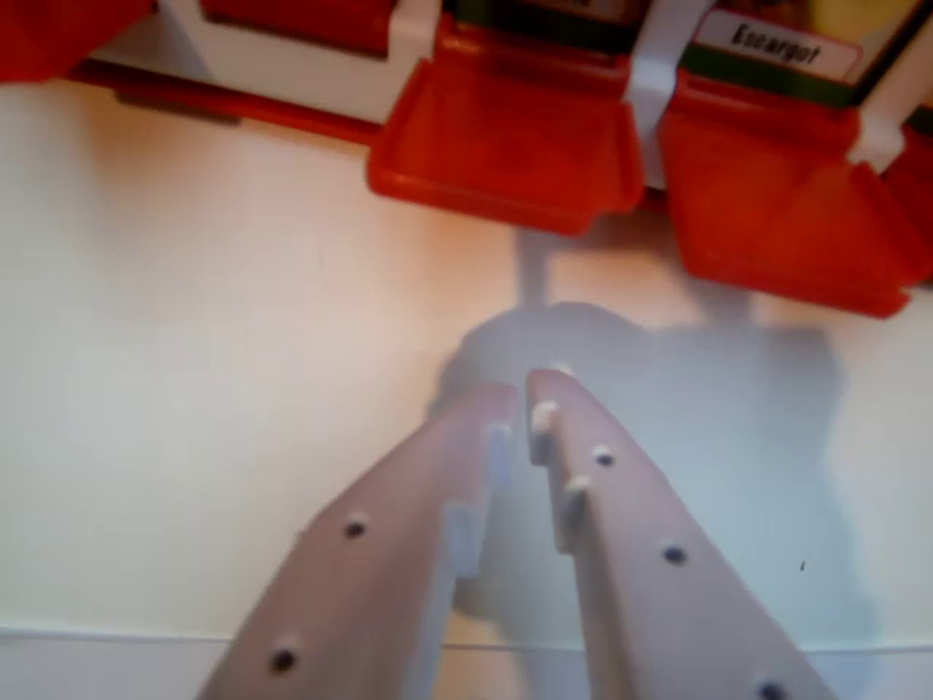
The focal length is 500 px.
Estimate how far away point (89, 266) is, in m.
0.090
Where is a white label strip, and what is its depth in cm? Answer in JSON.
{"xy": [734, 32], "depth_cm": 6.5}
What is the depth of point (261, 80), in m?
0.076
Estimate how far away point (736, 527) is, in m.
0.098
